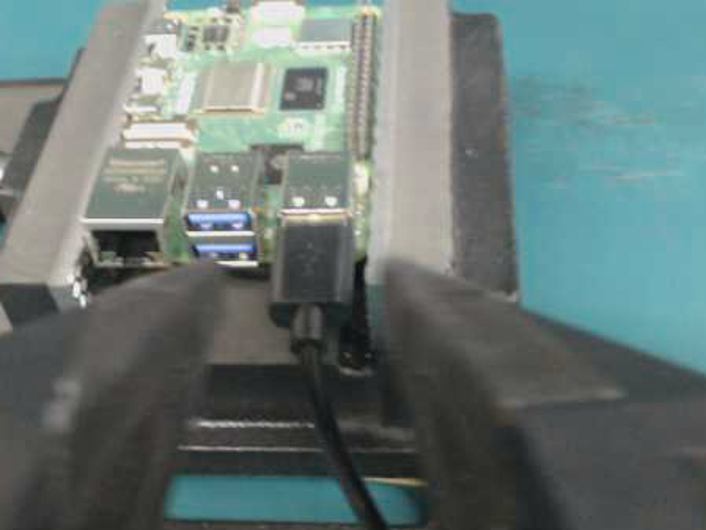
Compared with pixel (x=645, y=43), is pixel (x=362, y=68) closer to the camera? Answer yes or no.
Yes.
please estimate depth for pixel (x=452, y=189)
20.7 cm.
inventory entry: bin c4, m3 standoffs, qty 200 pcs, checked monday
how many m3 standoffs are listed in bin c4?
200 pcs
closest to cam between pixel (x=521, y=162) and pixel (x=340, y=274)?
Pixel (x=340, y=274).
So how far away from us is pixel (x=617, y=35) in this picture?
33.1 cm.
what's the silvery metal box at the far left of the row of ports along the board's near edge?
it's an ethernet port.
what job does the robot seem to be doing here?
it seems to be plugging in or unplugging a usb cable on a circuit board.
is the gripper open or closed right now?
open, fingers apart
